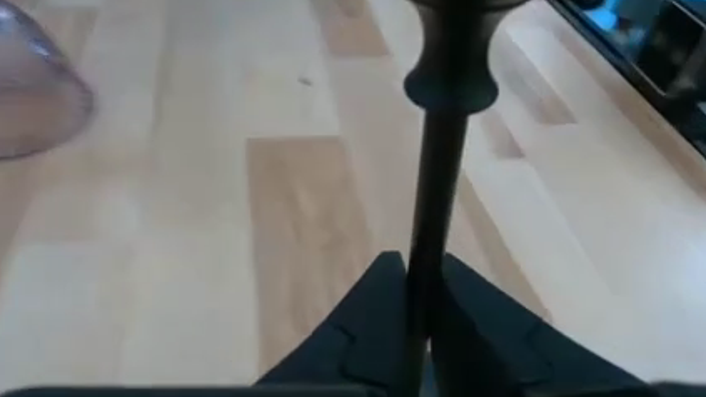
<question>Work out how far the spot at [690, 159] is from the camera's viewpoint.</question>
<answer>approx. 0.275 metres</answer>
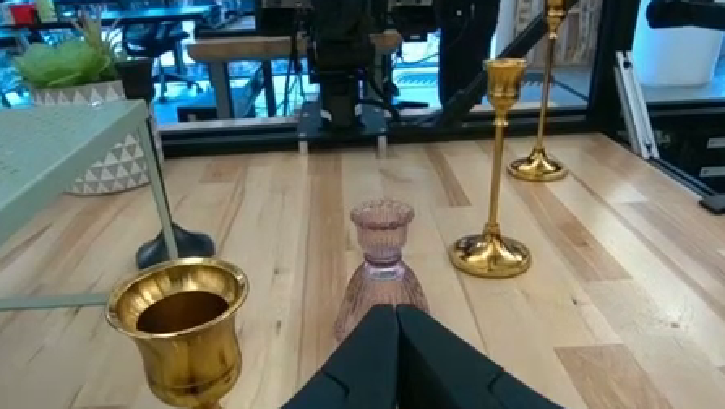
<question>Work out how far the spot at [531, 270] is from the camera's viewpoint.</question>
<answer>approx. 0.430 metres</answer>
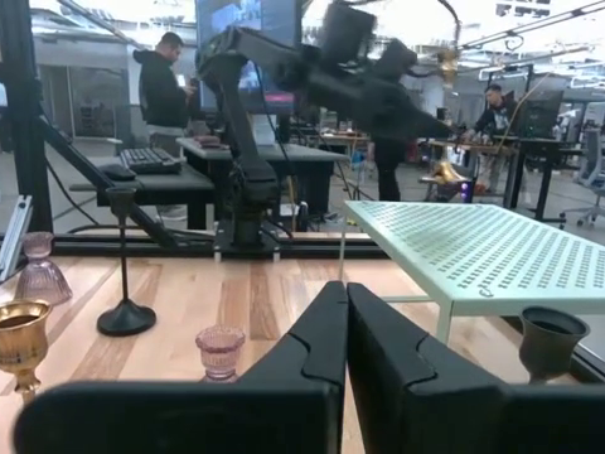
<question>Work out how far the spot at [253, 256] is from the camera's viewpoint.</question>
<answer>approx. 0.760 metres</answer>
